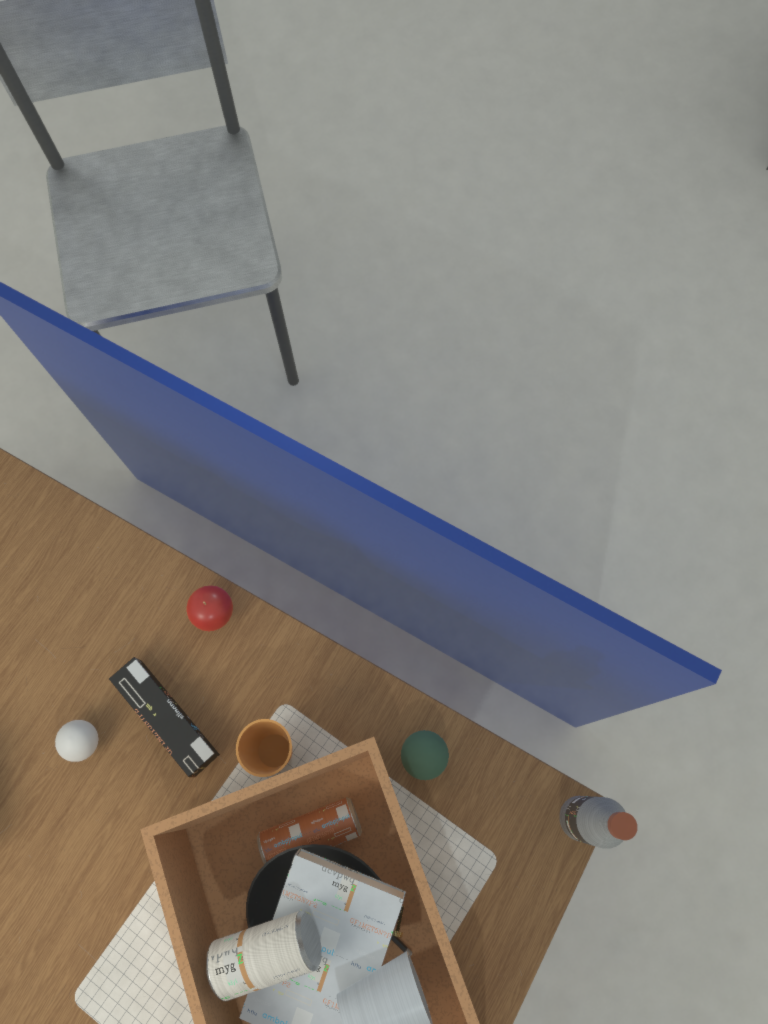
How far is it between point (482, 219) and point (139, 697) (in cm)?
164.0

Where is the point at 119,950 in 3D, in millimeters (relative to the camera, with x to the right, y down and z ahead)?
(-353, 585, 1129)

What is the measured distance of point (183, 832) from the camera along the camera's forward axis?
45.40 inches

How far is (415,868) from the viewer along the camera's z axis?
0.999 metres

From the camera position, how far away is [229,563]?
6.568 feet

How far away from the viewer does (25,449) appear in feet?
6.877

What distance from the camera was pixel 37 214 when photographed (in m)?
2.308

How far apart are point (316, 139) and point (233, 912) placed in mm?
2011

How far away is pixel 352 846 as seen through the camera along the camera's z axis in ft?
3.816

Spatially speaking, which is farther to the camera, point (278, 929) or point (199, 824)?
point (199, 824)

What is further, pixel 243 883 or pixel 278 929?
pixel 243 883

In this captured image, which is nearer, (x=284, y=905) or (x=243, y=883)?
(x=284, y=905)

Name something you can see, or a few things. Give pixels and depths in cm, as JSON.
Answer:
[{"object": "cup", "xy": [386, 996], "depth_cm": 95.6}]

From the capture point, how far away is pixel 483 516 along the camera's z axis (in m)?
2.032

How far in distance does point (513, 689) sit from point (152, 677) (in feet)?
3.000

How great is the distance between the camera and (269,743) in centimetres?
120.5

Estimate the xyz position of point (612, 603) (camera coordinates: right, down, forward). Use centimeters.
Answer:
(53.0, 21.2, 196.4)

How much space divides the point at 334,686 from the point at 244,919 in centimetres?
32.9
